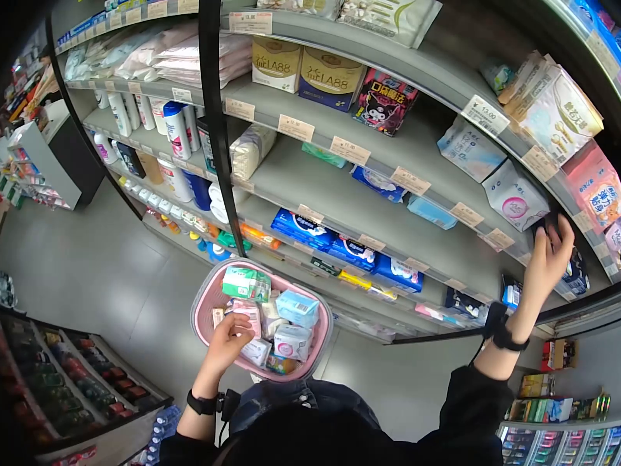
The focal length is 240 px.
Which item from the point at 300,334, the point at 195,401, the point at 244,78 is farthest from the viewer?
the point at 300,334

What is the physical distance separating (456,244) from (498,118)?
1.372 feet

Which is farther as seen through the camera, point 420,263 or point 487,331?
point 420,263

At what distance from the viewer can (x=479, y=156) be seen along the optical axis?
315mm

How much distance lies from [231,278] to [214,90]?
50.8cm

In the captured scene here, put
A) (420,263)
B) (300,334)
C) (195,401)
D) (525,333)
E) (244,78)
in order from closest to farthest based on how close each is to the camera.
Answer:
(525,333), (195,401), (244,78), (420,263), (300,334)

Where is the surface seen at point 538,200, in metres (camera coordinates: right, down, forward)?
(0.382, -0.063, 0.261)

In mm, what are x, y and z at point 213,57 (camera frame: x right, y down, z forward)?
(-138, -238, 240)

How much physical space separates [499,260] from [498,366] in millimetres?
390

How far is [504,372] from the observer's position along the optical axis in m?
0.242

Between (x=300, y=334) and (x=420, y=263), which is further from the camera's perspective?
(x=300, y=334)

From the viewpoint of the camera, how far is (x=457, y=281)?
476 millimetres

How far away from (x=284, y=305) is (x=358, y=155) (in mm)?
515

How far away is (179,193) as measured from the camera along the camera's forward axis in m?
0.720

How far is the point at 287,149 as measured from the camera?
1.845ft

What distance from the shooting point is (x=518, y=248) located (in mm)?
306

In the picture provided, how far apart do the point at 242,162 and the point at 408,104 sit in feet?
1.062

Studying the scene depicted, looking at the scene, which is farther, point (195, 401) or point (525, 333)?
point (195, 401)

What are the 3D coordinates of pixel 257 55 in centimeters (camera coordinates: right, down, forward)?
(-9.5, -29.5, 30.9)

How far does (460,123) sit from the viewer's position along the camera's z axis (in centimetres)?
31.0

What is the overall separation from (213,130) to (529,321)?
1.946ft

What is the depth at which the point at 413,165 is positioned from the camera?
330mm

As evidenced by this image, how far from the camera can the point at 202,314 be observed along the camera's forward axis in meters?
0.658
